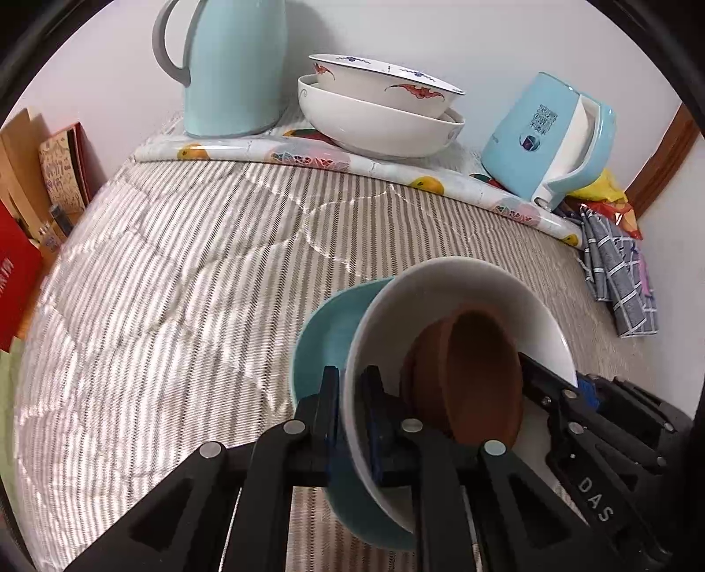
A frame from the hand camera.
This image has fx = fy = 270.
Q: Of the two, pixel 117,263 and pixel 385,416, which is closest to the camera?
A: pixel 385,416
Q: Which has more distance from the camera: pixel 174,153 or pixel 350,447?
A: pixel 174,153
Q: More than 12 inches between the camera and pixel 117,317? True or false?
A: false
